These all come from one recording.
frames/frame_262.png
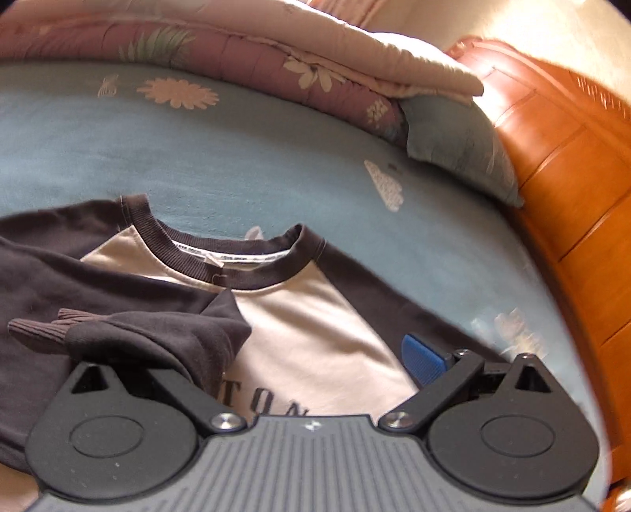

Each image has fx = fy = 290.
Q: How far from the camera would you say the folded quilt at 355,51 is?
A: 54.5 cm
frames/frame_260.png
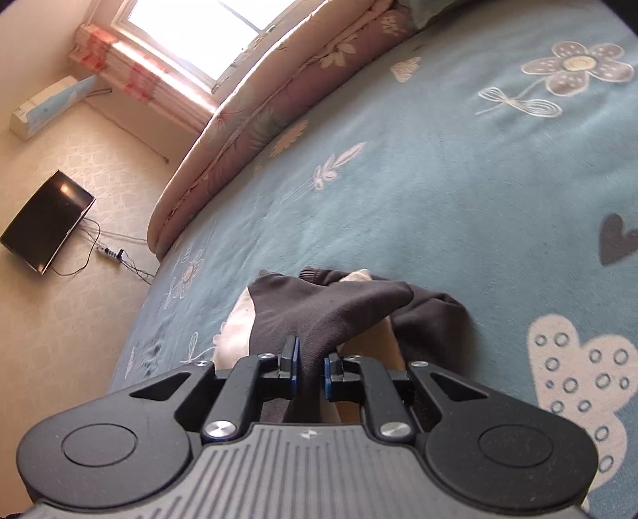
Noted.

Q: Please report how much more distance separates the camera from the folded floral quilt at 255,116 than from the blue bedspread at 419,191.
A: 59.8 cm
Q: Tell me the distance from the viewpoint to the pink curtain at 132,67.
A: 183.3 cm
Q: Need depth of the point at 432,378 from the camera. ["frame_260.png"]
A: 7.9 cm
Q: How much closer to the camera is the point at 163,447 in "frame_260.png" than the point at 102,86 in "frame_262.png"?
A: 28.9 cm
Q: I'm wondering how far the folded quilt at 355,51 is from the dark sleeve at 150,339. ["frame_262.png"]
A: 71.0 cm
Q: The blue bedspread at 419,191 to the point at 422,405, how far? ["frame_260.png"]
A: 25.1 cm
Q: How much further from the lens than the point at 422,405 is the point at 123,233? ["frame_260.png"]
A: 183.2 cm
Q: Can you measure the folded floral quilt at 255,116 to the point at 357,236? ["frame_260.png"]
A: 77.1 cm
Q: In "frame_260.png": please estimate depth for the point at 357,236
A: 31.9 cm
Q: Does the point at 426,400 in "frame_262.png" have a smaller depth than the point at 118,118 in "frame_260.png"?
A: yes
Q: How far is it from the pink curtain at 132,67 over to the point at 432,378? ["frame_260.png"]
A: 304.6 cm
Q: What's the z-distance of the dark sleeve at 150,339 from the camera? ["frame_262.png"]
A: 8.7 cm
